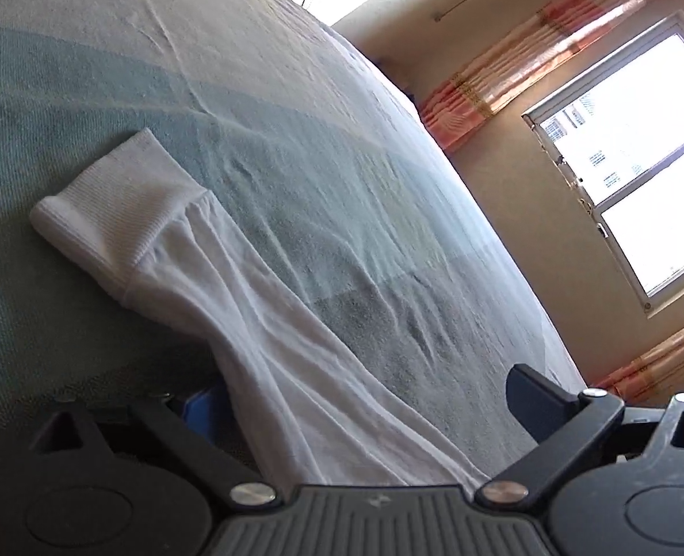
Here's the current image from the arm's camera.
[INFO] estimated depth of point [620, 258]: 2.054 m
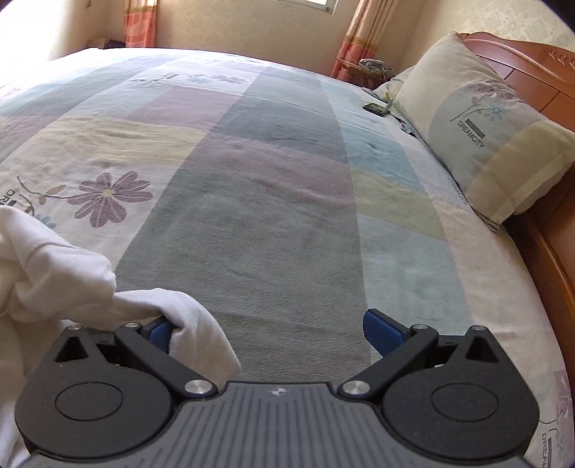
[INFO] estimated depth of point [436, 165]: 0.604 m
